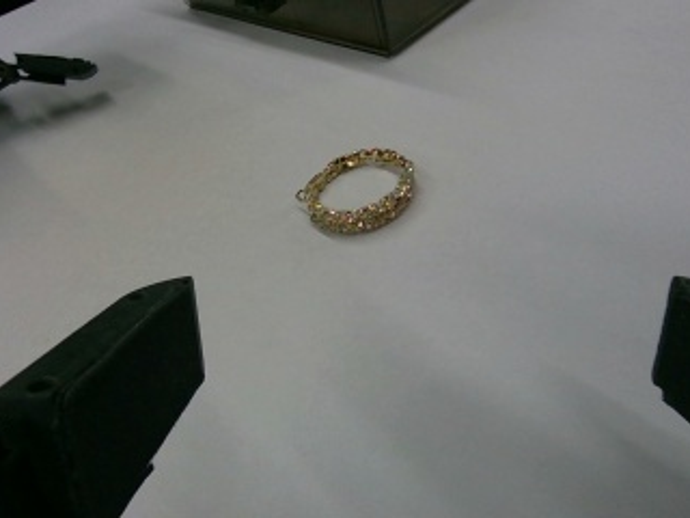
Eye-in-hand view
Q1. Range to the spot at column 499, row 96 in cm? A rough figure will do. Say it as you would aloud.
A1. Twenty-one centimetres

Q2. Figure out whether the spot at column 141, row 404 or the spot at column 59, row 93 is nearer the camera.
A2. The spot at column 141, row 404

Q3. Does the spot at column 369, row 242 sit beyond the 30 centimetres mark from the camera? Answer yes or no.
A3. No

Q4. The spot at column 466, row 421 — depth in cm? A rough figure will do. Say it as you would aloud.
A4. Twelve centimetres

Q5. which is nearer, the spot at column 630, row 44 or the spot at column 410, row 195
A5. The spot at column 410, row 195

Q6. dist the spot at column 141, row 404 to the spot at column 369, row 242 in cm? A rough figure will do. Say it as you would aloud.
A6. Eleven centimetres

